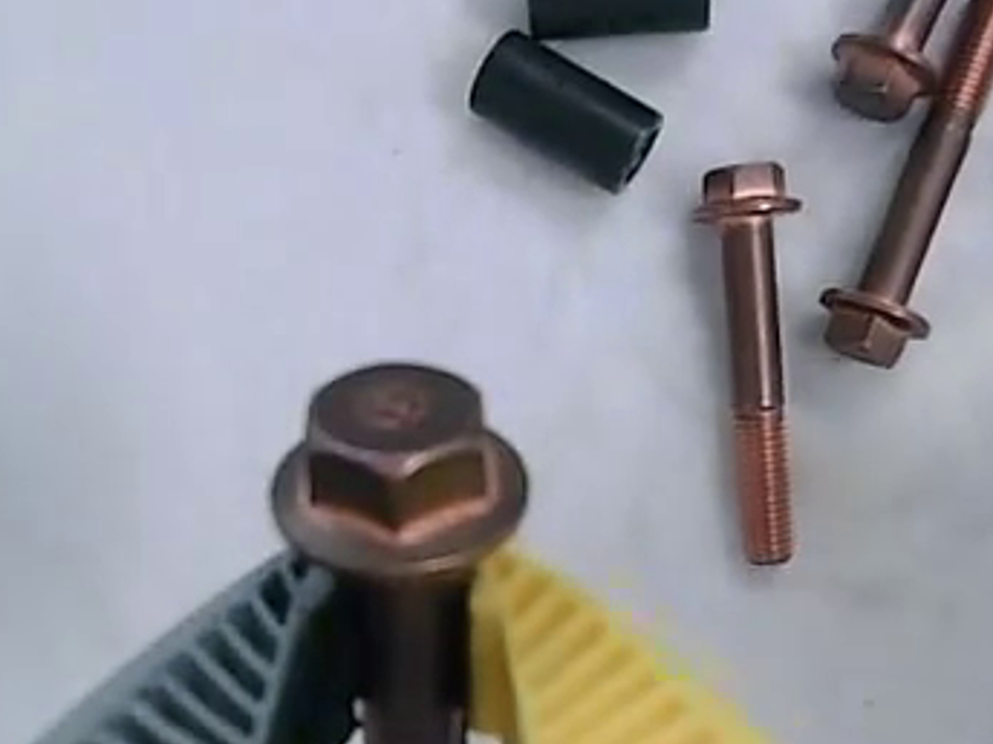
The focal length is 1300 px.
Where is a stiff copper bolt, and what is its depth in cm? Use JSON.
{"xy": [743, 197], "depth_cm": 24.5}
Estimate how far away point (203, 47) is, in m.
0.277
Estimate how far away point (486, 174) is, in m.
0.264
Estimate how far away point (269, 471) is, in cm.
26.9
